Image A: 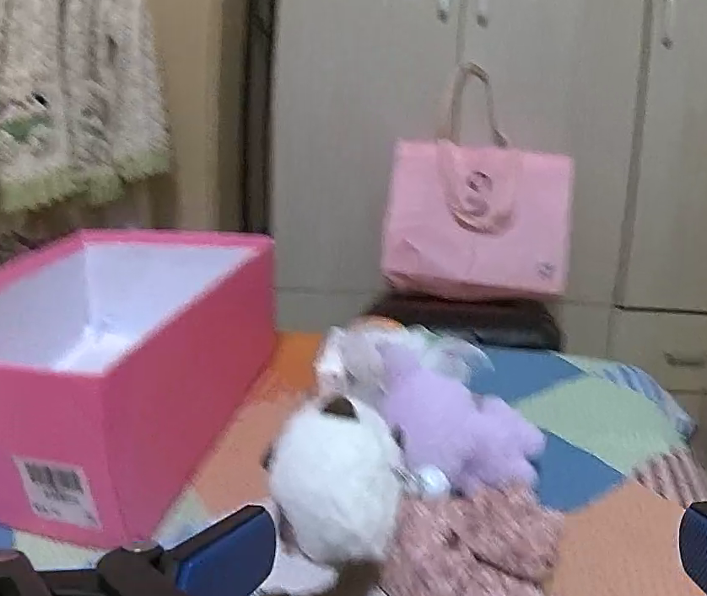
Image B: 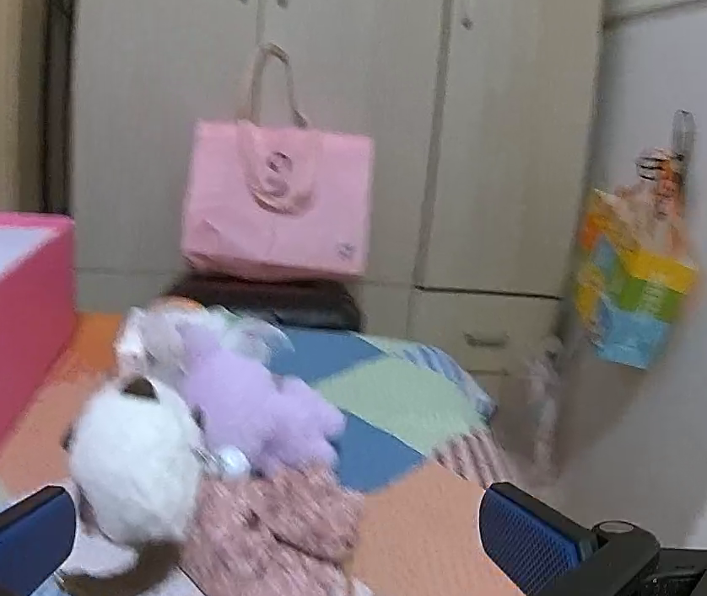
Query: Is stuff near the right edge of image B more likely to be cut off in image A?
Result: Yes
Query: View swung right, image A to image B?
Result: Yes
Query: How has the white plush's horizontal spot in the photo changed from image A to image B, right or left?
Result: Left
